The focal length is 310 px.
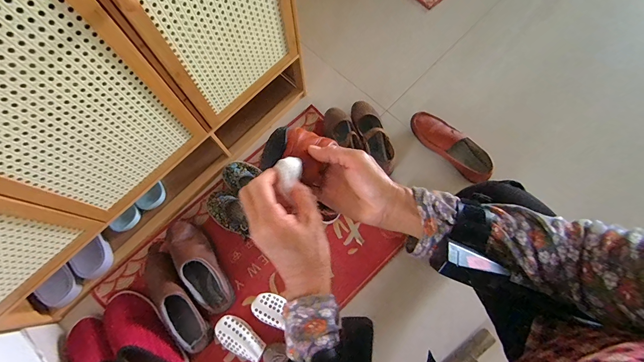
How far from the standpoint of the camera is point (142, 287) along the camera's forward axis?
79.9cm

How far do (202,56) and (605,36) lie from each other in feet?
4.672

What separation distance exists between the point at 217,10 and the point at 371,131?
19.25 inches

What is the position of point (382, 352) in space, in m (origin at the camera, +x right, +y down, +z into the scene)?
(0.149, 0.422, 0.764)

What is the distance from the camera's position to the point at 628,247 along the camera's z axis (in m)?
0.257

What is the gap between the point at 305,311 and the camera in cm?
28.7

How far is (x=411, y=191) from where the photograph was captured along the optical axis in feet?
1.096

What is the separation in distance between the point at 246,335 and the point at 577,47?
4.661ft

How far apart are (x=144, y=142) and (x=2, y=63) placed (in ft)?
0.828

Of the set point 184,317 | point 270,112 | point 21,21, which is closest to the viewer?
point 21,21

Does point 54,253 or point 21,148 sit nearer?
point 21,148

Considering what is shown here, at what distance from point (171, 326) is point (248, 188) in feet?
1.972

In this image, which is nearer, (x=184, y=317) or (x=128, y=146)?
(x=128, y=146)

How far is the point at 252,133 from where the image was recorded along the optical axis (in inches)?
35.83

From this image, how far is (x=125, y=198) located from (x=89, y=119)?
242 millimetres

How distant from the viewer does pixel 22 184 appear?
0.463m

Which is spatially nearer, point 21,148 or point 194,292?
point 21,148

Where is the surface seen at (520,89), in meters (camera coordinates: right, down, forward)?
(0.708, -0.326, 1.110)

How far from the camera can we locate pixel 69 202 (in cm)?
55.2

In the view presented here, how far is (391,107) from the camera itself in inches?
37.30

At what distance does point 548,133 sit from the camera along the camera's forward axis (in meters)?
1.142

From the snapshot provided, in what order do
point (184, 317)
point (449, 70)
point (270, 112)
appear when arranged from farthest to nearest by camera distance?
point (449, 70)
point (270, 112)
point (184, 317)

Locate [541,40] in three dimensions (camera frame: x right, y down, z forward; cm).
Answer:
(75.1, -48.1, 106.8)
